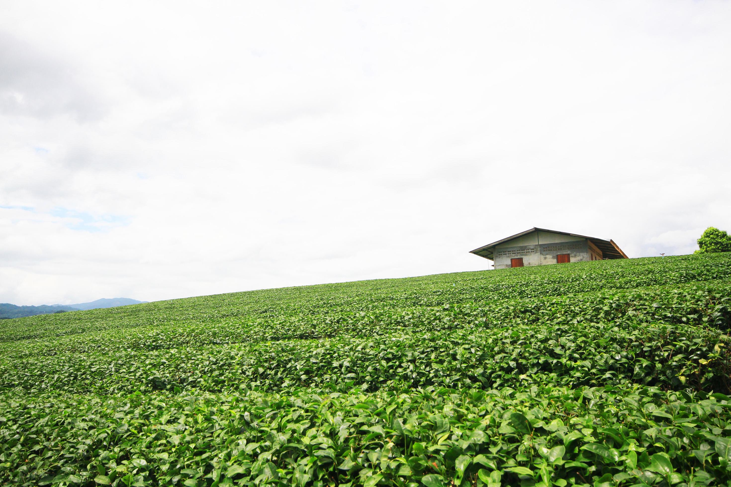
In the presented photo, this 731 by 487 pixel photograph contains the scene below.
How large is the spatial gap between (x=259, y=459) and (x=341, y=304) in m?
14.7

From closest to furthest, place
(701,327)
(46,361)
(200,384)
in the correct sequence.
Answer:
(701,327)
(200,384)
(46,361)

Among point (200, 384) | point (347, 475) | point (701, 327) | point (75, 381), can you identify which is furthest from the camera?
point (75, 381)

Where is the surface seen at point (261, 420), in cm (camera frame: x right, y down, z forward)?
(-113, 192, 374)

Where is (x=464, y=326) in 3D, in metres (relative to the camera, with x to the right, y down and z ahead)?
(2.48, 2.09, 8.65)

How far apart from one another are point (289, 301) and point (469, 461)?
70.3 ft

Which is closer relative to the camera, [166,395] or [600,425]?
[600,425]

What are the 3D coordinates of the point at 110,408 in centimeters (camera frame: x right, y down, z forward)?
(-372, 241, 504)

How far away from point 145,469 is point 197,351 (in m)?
6.49

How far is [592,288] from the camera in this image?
1328cm

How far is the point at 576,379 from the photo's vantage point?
5090 mm

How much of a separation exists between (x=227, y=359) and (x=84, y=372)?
15.9 ft

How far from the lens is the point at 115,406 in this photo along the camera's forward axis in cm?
512

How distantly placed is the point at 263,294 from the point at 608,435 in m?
32.2

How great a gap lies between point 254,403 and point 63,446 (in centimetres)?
220

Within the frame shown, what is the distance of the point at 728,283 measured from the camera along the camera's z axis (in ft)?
27.7

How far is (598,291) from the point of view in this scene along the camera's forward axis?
37.0ft

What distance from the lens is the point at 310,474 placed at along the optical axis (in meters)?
2.69

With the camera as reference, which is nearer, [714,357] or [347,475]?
[347,475]

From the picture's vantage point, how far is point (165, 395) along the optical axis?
632 centimetres

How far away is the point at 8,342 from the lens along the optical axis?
1966 cm

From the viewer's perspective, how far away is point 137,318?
76.2 feet
